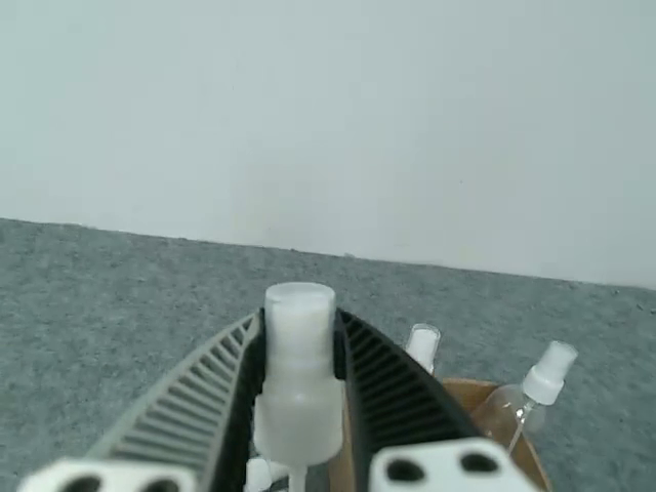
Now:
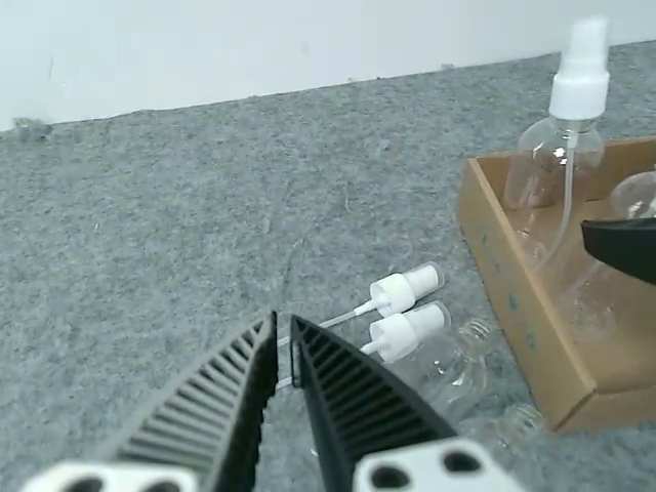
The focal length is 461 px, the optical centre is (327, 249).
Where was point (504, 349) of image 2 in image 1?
out of view
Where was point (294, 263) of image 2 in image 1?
hidden
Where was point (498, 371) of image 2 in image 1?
out of view
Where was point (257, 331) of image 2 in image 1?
on the gripper
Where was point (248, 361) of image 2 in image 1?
on the gripper
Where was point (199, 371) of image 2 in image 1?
on the gripper
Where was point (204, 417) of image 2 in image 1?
on the gripper
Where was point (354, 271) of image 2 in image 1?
hidden
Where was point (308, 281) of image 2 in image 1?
hidden
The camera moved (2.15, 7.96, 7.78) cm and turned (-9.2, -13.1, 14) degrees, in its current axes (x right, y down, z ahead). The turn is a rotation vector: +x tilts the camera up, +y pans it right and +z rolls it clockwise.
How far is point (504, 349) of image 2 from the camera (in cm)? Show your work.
Match in image 1: out of view, so can't triangulate
Estimated depth ≈ 26.5 cm
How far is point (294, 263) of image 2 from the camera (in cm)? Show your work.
Match in image 1: hidden, so can't triangulate
Estimated depth ≈ 32.0 cm
